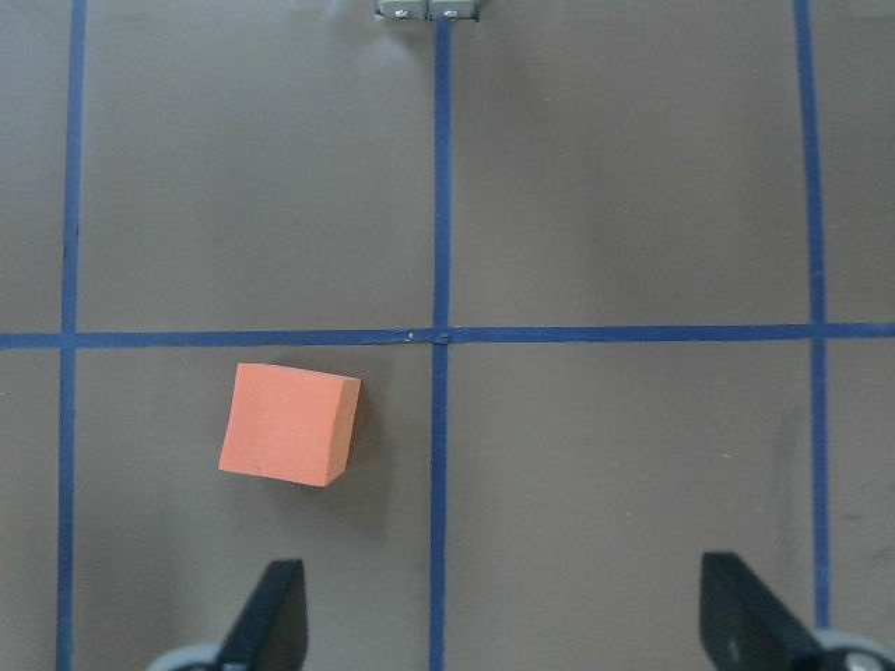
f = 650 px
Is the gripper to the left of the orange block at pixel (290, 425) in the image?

no

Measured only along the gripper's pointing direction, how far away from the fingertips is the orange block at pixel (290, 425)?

19.5 cm

